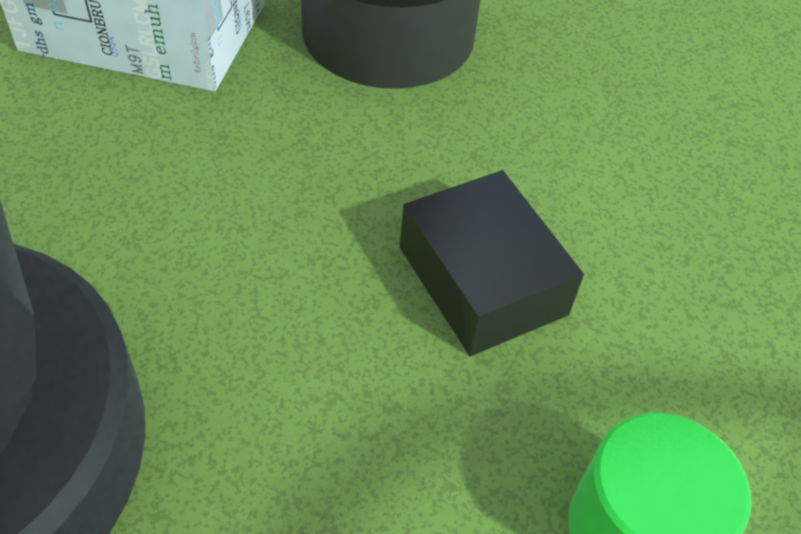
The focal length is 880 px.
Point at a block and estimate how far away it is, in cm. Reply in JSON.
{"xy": [488, 261], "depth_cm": 28.1}
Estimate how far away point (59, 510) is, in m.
0.213
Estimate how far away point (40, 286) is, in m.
0.250
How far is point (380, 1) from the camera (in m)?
0.331
